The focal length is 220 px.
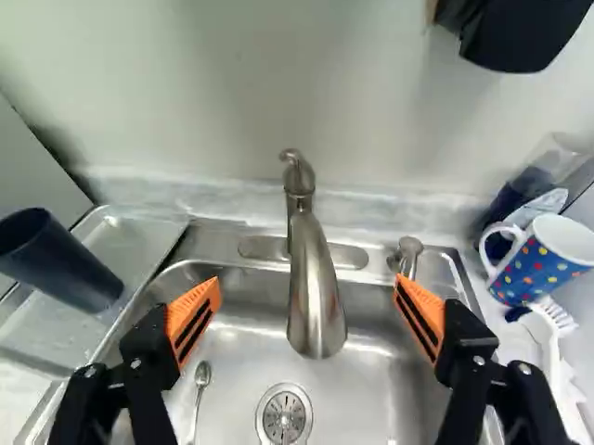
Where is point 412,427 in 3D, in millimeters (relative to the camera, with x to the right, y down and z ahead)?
(198, 365, 403)

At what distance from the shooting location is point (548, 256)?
10.88 inches

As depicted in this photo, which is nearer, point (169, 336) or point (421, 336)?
point (169, 336)

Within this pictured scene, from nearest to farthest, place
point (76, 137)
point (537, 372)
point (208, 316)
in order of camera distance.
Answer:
point (537, 372) < point (208, 316) < point (76, 137)

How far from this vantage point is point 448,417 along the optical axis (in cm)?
8.2

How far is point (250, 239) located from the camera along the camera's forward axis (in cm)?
46.2

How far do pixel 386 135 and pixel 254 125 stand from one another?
0.221m

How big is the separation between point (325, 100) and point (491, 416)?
18.97 inches

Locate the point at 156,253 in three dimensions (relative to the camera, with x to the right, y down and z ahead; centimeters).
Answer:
(-29.9, 4.5, 44.3)

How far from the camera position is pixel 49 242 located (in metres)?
0.270

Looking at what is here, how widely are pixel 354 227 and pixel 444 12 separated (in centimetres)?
34.4

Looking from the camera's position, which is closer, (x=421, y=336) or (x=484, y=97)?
(x=421, y=336)

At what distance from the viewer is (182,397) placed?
1.479 ft

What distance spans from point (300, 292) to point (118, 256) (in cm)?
45.6

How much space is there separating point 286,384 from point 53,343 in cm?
41.1

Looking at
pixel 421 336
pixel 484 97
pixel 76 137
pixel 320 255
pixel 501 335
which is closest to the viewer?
pixel 421 336

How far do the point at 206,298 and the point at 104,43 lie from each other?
427 millimetres

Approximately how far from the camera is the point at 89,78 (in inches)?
13.94

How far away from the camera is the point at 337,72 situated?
307 mm

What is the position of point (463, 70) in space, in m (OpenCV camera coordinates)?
(0.207, -0.211, 0.285)

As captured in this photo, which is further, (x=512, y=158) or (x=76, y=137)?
(x=76, y=137)

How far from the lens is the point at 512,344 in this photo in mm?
327

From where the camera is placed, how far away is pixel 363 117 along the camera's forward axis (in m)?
0.345
